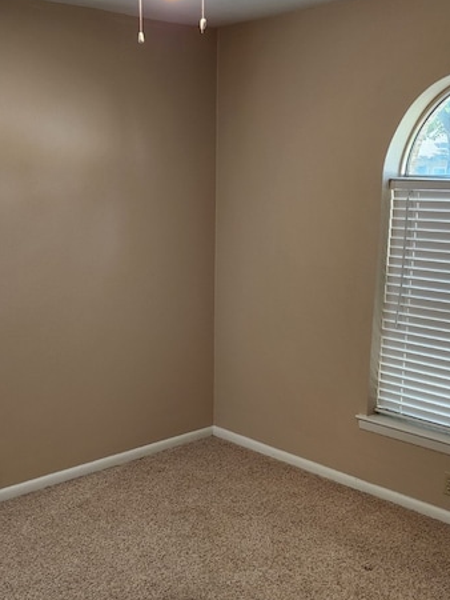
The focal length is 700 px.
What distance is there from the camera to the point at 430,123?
11.6ft

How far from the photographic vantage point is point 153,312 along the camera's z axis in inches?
163

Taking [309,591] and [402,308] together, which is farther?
[402,308]

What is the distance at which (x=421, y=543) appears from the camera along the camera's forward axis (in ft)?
10.5

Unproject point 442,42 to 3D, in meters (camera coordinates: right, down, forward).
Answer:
(0.94, -1.10, 3.27)

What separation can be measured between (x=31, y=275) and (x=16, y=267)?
0.09 metres

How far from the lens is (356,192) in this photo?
3659 millimetres

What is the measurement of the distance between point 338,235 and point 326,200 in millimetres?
194

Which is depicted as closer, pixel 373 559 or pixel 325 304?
pixel 373 559

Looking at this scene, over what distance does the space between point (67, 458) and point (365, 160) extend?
2.22 meters

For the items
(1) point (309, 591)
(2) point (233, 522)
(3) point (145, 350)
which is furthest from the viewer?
(3) point (145, 350)

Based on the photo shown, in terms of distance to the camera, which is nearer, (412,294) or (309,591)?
(309,591)

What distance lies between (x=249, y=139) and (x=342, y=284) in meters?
1.03

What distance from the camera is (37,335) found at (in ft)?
11.9

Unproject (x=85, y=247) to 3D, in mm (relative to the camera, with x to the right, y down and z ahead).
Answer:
(-748, -273, 3789)

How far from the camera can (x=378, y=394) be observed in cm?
374

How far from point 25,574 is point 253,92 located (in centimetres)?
280

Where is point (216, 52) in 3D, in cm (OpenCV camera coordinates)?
(-6, -140, 426)

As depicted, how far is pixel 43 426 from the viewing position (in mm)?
3703

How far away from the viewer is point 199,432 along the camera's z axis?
4.52 meters

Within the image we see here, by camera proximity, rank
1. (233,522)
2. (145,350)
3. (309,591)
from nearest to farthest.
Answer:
(309,591) < (233,522) < (145,350)

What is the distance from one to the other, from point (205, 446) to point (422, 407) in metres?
1.45

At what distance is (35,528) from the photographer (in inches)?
129
